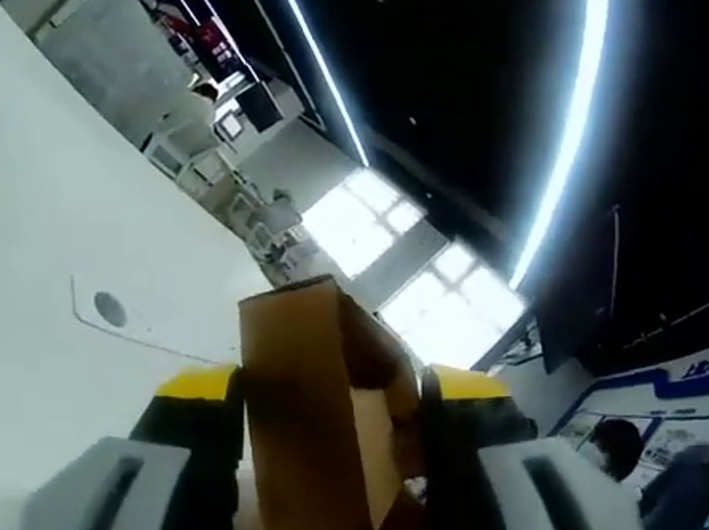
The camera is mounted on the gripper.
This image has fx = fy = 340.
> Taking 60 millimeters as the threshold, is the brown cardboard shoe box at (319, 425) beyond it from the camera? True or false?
True.
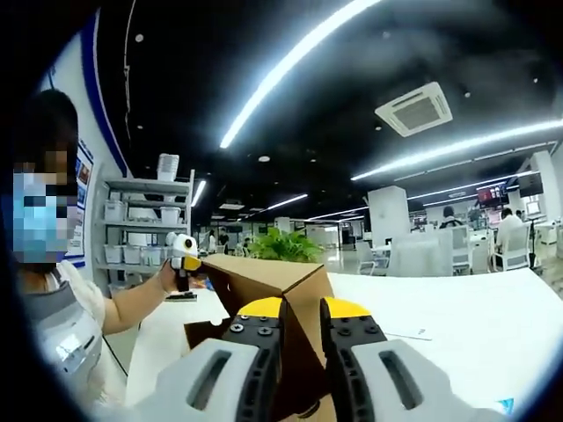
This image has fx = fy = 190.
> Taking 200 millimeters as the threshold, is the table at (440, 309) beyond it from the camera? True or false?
True.
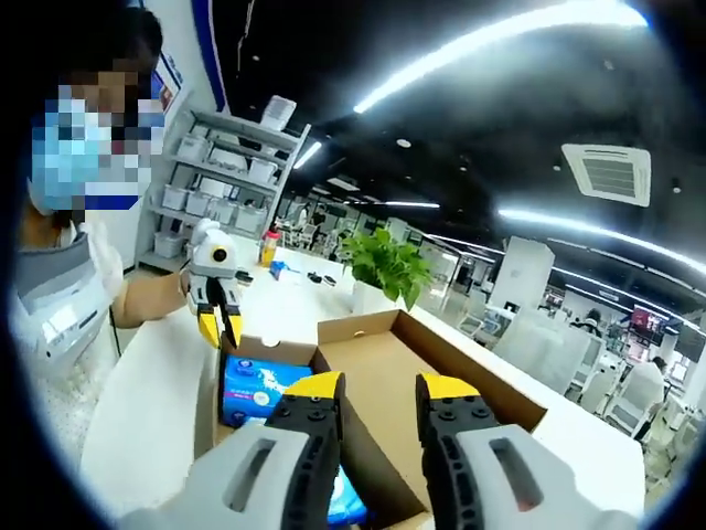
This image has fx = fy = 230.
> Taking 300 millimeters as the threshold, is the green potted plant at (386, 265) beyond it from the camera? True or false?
True.
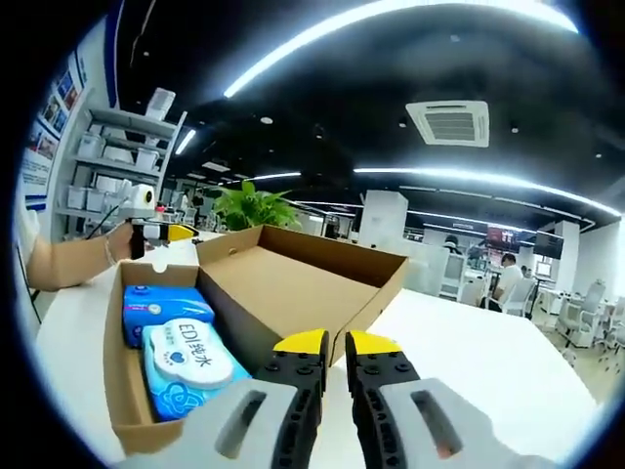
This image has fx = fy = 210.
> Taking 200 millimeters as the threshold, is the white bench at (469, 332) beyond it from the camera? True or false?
True.
